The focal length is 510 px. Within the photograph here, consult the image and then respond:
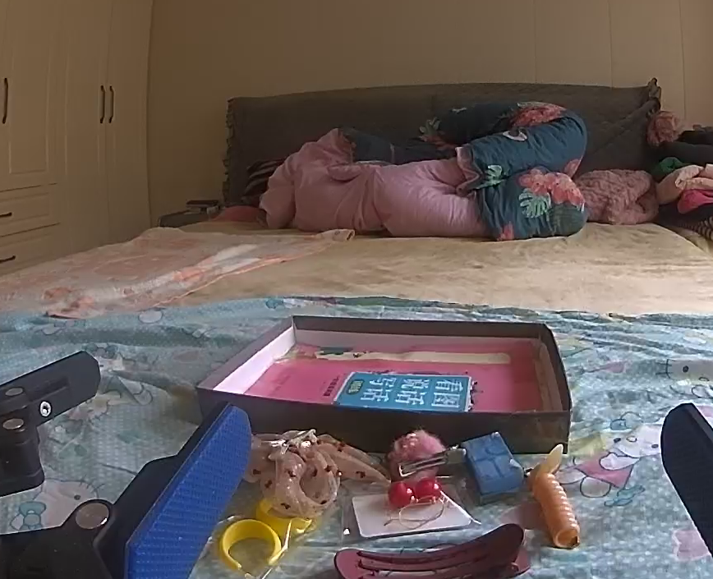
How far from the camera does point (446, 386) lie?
47.0 cm

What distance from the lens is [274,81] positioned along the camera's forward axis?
8.569 feet

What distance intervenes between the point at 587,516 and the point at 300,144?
2.354 meters

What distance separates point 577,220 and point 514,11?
1423 mm

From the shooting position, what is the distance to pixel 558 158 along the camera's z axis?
4.841 feet

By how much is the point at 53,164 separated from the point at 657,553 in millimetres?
2841

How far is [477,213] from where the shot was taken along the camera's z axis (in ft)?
4.732

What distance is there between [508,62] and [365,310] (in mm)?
1994

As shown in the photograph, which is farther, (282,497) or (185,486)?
(282,497)

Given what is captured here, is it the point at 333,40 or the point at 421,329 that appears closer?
the point at 421,329

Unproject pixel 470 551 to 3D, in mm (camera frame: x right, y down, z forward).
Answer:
(57, 147, 250)

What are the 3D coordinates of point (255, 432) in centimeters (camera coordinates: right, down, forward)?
(-8.4, 11.4, 39.2)

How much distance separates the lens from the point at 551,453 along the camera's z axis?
1.017 feet

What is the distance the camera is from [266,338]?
21.50 inches

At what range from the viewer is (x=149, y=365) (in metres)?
0.564

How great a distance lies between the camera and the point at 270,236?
1.638 meters

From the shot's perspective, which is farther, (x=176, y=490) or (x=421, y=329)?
(x=421, y=329)
